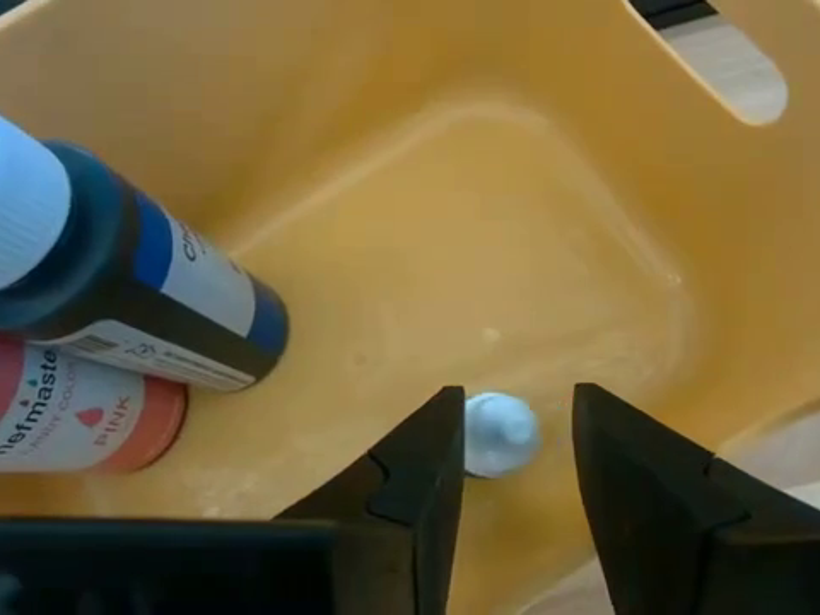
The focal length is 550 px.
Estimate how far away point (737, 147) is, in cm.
12.3
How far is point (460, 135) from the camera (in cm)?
18.1
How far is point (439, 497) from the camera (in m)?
0.071
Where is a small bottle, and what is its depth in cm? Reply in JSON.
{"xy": [497, 433], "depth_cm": 12.6}
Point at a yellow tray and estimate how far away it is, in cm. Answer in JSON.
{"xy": [619, 222], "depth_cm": 16.7}
